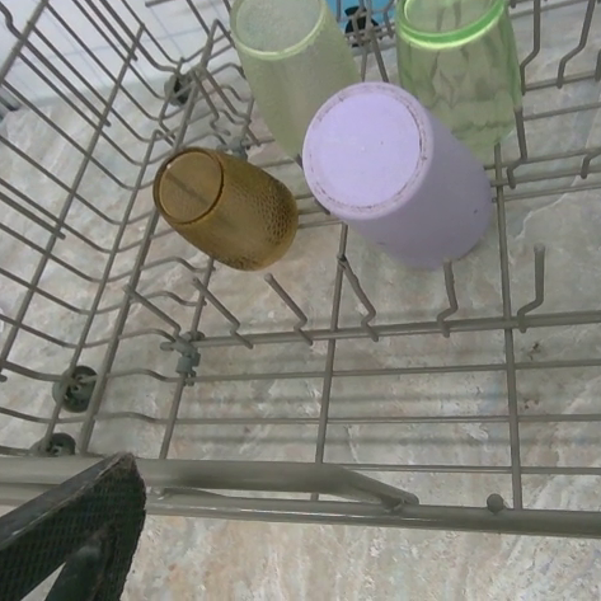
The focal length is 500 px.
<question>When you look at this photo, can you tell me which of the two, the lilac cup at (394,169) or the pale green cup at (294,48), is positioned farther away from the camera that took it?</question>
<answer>the pale green cup</answer>
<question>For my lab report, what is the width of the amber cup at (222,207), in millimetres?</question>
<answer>64 millimetres</answer>
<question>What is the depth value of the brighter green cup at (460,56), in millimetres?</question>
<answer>276 millimetres</answer>
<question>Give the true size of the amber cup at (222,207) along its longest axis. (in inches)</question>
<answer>3.8 inches</answer>
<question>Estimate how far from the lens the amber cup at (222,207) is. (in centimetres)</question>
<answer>29.5 centimetres</answer>
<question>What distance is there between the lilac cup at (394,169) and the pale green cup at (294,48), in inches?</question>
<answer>4.8 inches</answer>
